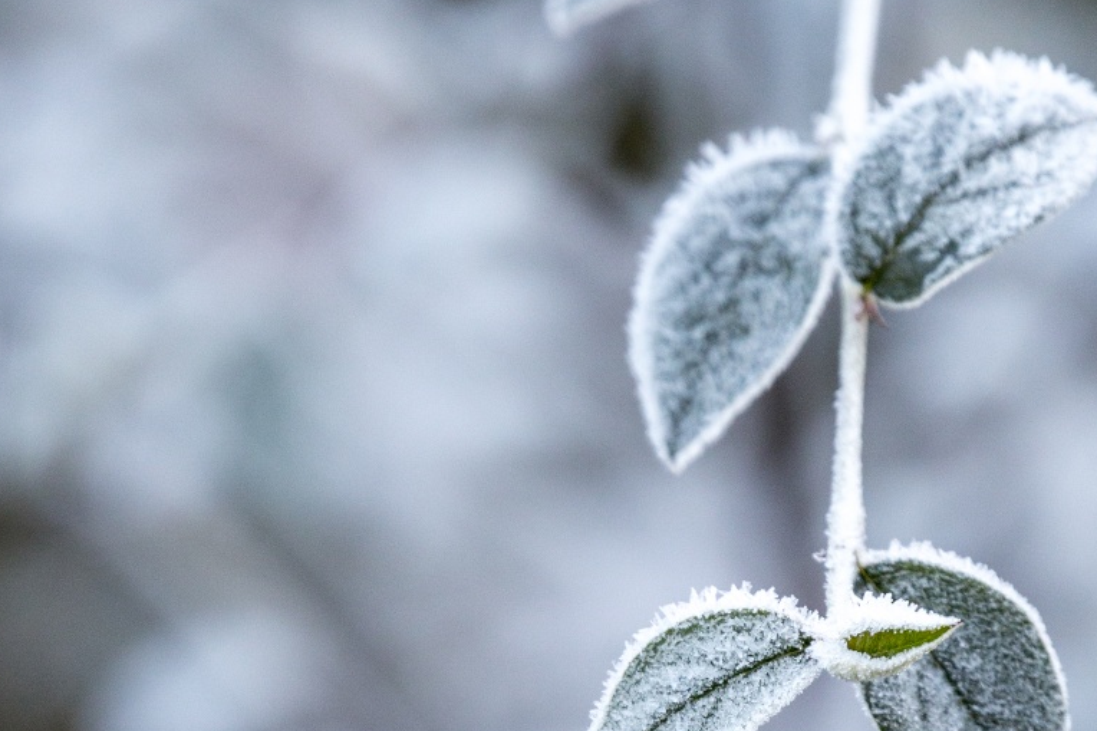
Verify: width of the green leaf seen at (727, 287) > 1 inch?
Nope.

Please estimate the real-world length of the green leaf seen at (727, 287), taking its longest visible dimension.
Roughly 0.9 inches at its longest.

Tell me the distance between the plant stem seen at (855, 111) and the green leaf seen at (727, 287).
Around 0.6 inches.

